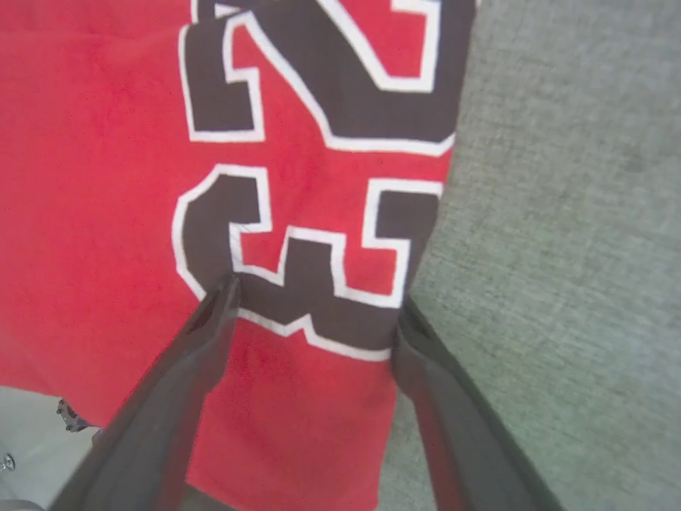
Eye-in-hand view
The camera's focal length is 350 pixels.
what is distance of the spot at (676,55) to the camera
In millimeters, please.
Somewhere near 74 mm.
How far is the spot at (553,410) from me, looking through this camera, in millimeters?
About 92 mm.
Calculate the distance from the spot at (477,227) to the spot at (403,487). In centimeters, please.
Best guess: 8.5 cm.
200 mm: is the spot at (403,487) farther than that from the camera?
no
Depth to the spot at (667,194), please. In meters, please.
Roughly 0.078 m.
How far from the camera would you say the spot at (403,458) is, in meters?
Estimated at 0.111 m.
